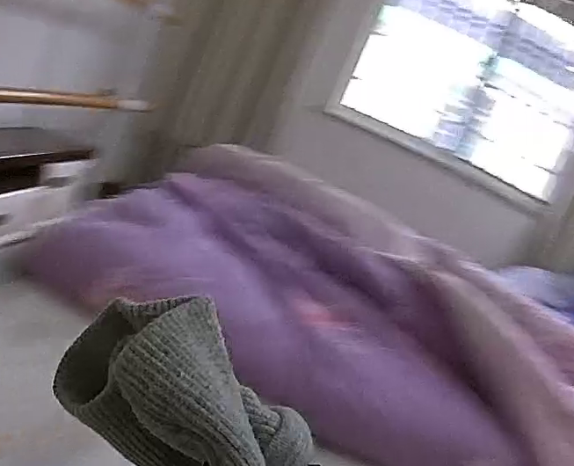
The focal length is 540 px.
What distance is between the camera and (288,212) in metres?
1.04

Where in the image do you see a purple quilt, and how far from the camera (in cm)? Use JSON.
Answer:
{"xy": [349, 339], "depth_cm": 74.5}

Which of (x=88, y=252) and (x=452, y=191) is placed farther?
(x=452, y=191)

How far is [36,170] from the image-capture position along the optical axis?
1.79 metres

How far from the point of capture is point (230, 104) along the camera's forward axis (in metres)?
2.87

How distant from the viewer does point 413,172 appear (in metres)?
2.96

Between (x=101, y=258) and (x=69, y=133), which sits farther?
(x=69, y=133)

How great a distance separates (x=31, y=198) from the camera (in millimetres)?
1814

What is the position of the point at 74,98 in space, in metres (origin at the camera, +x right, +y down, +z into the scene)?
(-0.756, -0.516, 1.831)

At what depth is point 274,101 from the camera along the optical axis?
283.4 centimetres

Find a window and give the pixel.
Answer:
(481,76)

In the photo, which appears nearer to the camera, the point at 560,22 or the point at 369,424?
the point at 369,424

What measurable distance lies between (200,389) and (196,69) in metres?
2.94

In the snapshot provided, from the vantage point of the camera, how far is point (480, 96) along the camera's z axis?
2.98 metres

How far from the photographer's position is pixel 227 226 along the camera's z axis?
92.0cm

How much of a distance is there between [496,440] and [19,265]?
27.56 inches

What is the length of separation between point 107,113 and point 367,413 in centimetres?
220.6

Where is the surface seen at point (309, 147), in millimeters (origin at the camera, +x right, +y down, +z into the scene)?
(126, -475, 2959)

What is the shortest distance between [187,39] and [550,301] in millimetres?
2243
